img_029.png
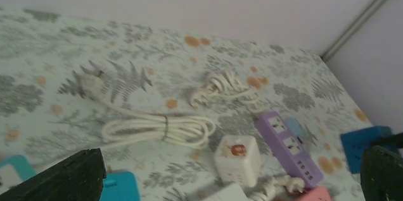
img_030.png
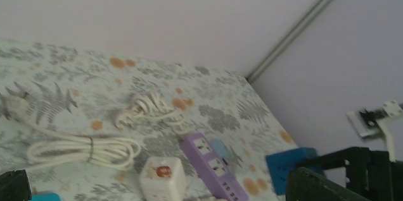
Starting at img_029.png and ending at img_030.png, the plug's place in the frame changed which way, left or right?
left

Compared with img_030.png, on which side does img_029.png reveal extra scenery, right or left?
left

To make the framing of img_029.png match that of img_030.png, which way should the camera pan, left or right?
right

